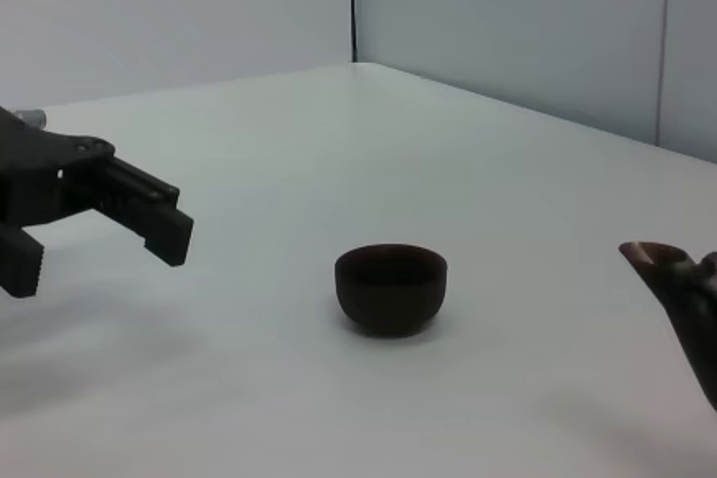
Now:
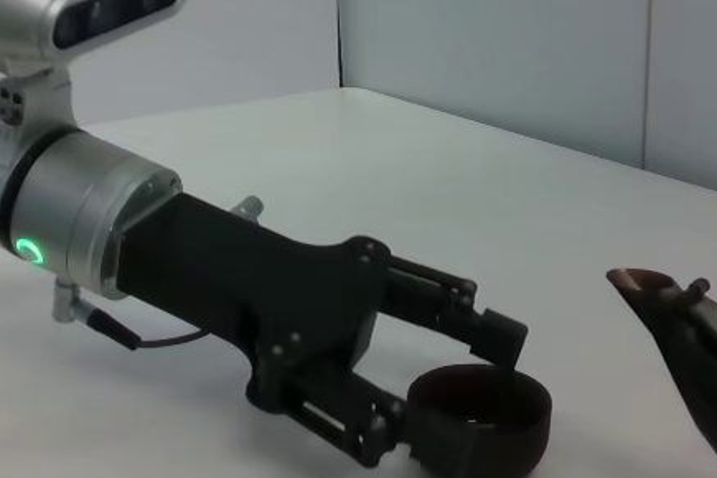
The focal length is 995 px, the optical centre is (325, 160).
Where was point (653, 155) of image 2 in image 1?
[667, 132]
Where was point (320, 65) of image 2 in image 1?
[332, 40]
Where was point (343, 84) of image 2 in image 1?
[356, 60]
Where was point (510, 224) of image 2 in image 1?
[521, 200]
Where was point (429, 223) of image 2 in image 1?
[440, 198]
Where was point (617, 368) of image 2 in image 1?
[627, 342]
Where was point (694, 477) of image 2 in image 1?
[703, 449]
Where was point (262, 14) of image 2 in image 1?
out of view
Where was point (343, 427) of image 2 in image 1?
moved
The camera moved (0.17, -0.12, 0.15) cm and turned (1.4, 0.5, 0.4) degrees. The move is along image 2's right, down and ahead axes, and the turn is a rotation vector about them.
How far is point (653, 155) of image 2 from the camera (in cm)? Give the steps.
In image 1: (667, 132)
Lens distortion: small
Corrected for the turn = (667, 132) rotated by (-1.4, -0.5, -0.4) degrees = (657, 154)
Shift in x = 657 - 653 = 4 px, too small to triangulate
Depth ≈ 71.1 cm
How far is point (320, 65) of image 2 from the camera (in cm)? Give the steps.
In image 1: (332, 40)
Lens distortion: small
Corrected for the turn = (332, 40) rotated by (-1.4, -0.5, -0.4) degrees = (323, 65)
Shift in x = 323 - 320 = 3 px, too small to triangulate
Depth ≈ 100.0 cm
